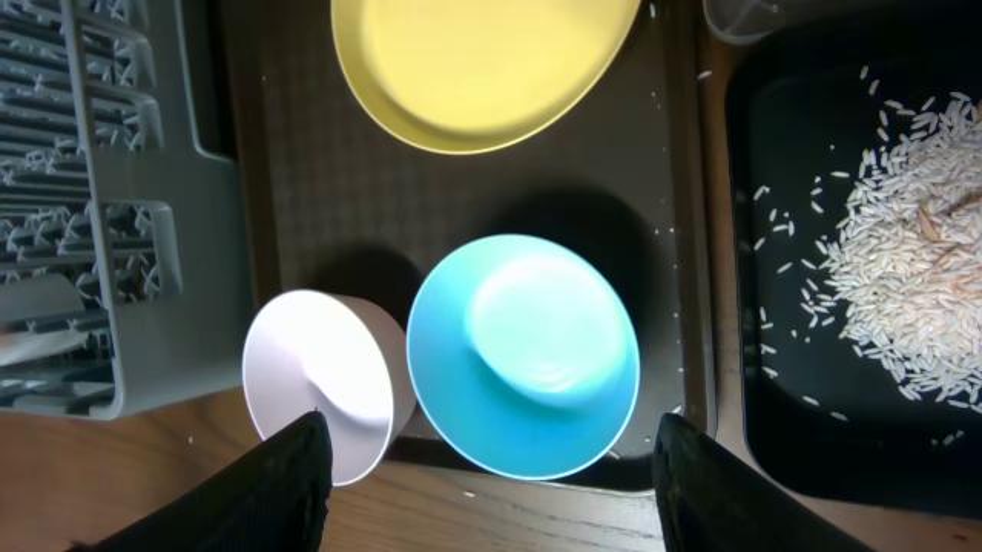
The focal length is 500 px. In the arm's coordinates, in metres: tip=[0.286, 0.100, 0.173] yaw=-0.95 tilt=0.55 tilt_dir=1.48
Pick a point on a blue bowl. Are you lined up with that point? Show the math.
Blue bowl: pixel (519, 335)
Spot straight below the gripper: (625, 325)
Error right in the image ≈ -0.061 m
Error up in the image ≈ -0.013 m
Image right, in the arm's axes = (cos(yaw), sin(yaw)) = (cos(-0.95), sin(-0.95)) = (0.582, -0.813)
Image up, in the arm's axes = (-sin(yaw), cos(yaw)) = (0.813, 0.582)
Move = error right × image right + error up × image up = -0.061 × (0.582, -0.813) + (-0.013) × (0.813, 0.582) = (-0.046, 0.042) m
Goal = tip + move = (0.286, 0.100) + (-0.046, 0.042) = (0.240, 0.142) m
Length of the move = √((-0.046)² + 0.042²) = 0.062 m
Lined up (within 0.02 m)? 0.062 ≥ 0.02, so no
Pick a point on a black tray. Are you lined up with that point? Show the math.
Black tray: pixel (803, 108)
Spot straight below the gripper: (625, 325)
Error right in the image ≈ 0.070 m
Error up in the image ≈ 0.100 m
Image right, in the arm's axes = (cos(yaw), sin(yaw)) = (cos(-0.95), sin(-0.95)) = (0.582, -0.813)
Image up, in the arm's axes = (-sin(yaw), cos(yaw)) = (0.813, 0.582)
Move = error right × image right + error up × image up = 0.070 × (0.582, -0.813) + 0.100 × (0.813, 0.582) = (0.122, 0.001) m
Goal = tip + move = (0.286, 0.100) + (0.122, 0.001) = (0.408, 0.101) m
Length of the move = √(0.122² + 0.001²) = 0.122 m
Lined up (within 0.02 m)? 0.122 ≥ 0.02, so no
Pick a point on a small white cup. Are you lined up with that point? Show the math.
Small white cup: pixel (326, 342)
Spot straight below the gripper: (625, 325)
Error right in the image ≈ -0.202 m
Error up in the image ≈ -0.033 m
Image right, in the arm's axes = (cos(yaw), sin(yaw)) = (cos(-0.95), sin(-0.95)) = (0.582, -0.813)
Image up, in the arm's axes = (-sin(yaw), cos(yaw)) = (0.813, 0.582)
Move = error right × image right + error up × image up = -0.202 × (0.582, -0.813) + (-0.033) × (0.813, 0.582) = (-0.144, 0.145) m
Goal = tip + move = (0.286, 0.100) + (-0.144, 0.145) = (0.142, 0.245) m
Length of the move = √((-0.144)² + 0.145²) = 0.204 m
Lined up (within 0.02 m)? 0.204 ≥ 0.02, so no
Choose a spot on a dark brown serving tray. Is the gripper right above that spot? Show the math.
Dark brown serving tray: pixel (365, 206)
Spot straight below the gripper: (625, 325)
Error right in the image ≈ -0.173 m
Error up in the image ≈ 0.059 m
Image right, in the arm's axes = (cos(yaw), sin(yaw)) = (cos(-0.95), sin(-0.95)) = (0.582, -0.813)
Image up, in the arm's axes = (-sin(yaw), cos(yaw)) = (0.813, 0.582)
Move = error right × image right + error up × image up = -0.173 × (0.582, -0.813) + 0.059 × (0.813, 0.582) = (-0.053, 0.175) m
Goal = tip + move = (0.286, 0.100) + (-0.053, 0.175) = (0.233, 0.275) m
Length of the move = √((-0.053)² + 0.175²) = 0.183 m
Lined up (within 0.02 m)? 0.183 ≥ 0.02, so no
